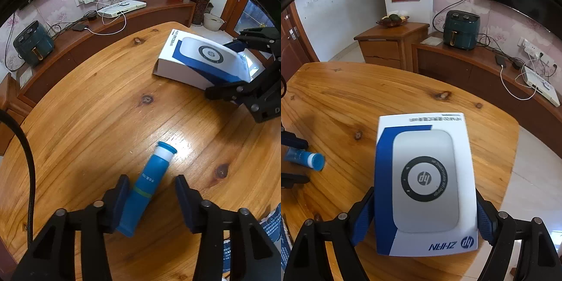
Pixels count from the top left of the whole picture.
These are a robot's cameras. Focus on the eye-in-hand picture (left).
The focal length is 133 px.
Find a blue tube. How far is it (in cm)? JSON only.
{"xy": [146, 186], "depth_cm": 10.7}
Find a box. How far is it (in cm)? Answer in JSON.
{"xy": [198, 58], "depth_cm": 11.3}
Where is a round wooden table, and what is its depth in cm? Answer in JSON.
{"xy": [85, 121], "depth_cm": 12.5}
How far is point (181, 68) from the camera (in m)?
0.116
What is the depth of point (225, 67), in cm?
11.3
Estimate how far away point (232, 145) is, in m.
0.132
